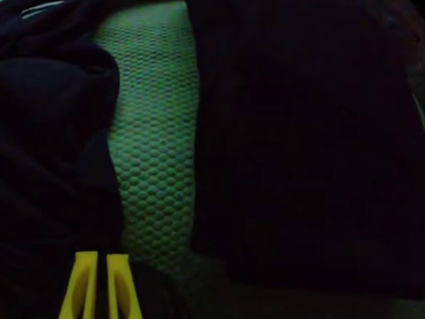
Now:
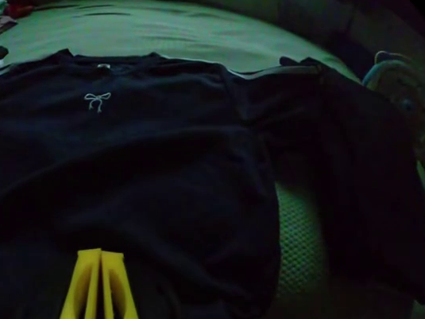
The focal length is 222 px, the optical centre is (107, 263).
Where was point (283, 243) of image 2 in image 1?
[130, 205]
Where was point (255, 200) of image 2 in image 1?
[69, 152]
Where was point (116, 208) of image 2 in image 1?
out of view
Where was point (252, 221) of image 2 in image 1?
[61, 186]
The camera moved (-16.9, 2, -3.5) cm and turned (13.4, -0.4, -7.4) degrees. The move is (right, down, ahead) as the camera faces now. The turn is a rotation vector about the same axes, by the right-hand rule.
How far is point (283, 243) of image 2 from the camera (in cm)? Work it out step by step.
In image 1: (130, 205)
Lens distortion: too large to triangulate
Depth ~ 19.6 cm
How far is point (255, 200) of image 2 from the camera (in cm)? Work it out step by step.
In image 1: (69, 152)
Lens distortion: too large to triangulate
Depth ~ 19.4 cm
